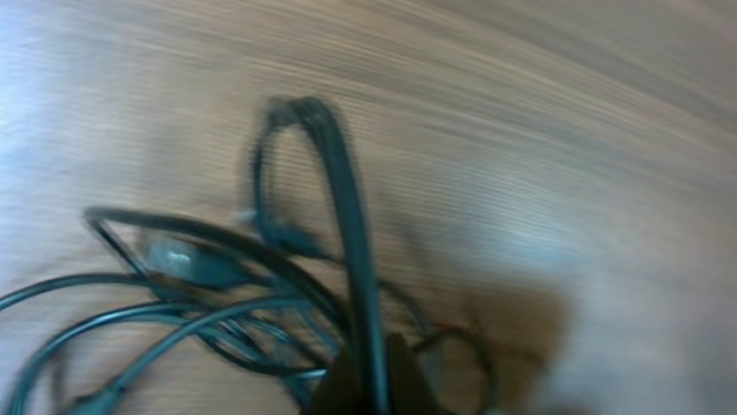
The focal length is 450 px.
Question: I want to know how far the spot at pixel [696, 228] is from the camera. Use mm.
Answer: 258 mm, roughly.

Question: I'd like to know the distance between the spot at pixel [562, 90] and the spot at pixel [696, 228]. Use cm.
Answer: Looks like 12.9 cm.

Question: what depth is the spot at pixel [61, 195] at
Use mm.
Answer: 148 mm, roughly.

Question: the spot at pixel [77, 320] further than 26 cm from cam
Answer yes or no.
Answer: no

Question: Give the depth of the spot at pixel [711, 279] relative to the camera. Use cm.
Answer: It's 26.6 cm away.

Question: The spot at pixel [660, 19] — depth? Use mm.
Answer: I'd say 237 mm.

